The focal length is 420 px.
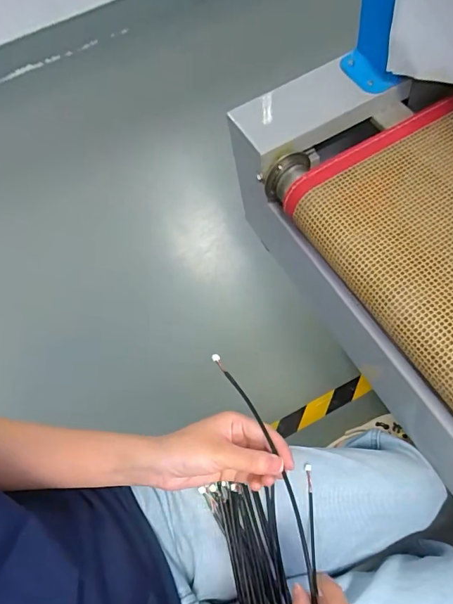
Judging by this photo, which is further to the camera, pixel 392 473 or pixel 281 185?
pixel 281 185

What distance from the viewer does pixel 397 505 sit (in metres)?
0.422

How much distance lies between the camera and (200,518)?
386 mm

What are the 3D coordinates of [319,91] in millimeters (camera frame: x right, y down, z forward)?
(121, -251, 553)

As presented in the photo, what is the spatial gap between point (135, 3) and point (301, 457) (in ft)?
5.690

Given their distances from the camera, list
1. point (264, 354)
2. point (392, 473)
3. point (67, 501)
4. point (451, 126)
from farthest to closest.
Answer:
point (264, 354)
point (451, 126)
point (392, 473)
point (67, 501)

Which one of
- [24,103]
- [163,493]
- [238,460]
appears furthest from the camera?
[24,103]

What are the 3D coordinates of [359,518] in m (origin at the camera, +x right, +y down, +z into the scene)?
(0.144, 0.233, 0.410)

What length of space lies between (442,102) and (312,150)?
155 millimetres

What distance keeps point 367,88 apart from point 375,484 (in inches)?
18.40

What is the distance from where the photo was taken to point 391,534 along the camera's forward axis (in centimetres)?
42.7

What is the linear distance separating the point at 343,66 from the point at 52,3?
119.2 centimetres

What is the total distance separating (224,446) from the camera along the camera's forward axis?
0.329m

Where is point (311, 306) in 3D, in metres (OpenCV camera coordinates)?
(0.228, 0.021, 1.069)

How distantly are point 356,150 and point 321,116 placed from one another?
11.2 centimetres

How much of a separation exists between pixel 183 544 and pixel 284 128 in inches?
20.86

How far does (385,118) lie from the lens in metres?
0.549

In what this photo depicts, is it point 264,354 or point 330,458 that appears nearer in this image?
point 330,458

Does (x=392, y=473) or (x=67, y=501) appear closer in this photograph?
(x=67, y=501)

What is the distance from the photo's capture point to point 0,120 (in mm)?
1843

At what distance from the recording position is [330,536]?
401 mm

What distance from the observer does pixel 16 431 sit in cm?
36.8

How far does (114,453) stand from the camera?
0.347 metres
